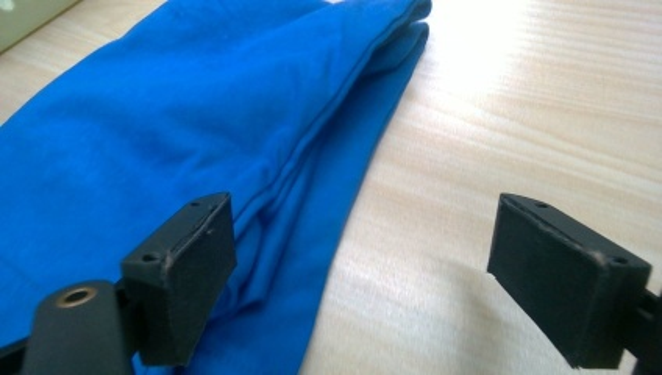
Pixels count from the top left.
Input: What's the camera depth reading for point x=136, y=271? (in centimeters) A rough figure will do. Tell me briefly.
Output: About 6 cm.
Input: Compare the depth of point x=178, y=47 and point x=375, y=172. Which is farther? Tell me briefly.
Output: Point x=178, y=47 is deeper.
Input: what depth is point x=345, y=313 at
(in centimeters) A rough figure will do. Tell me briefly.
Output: The depth is 11 cm.
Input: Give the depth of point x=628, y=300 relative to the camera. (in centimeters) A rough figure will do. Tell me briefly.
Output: 6 cm, roughly.
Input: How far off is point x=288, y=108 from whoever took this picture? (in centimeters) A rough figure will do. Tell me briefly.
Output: Estimated at 14 cm.
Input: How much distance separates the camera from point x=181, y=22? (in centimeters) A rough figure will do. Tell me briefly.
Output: 18 cm.
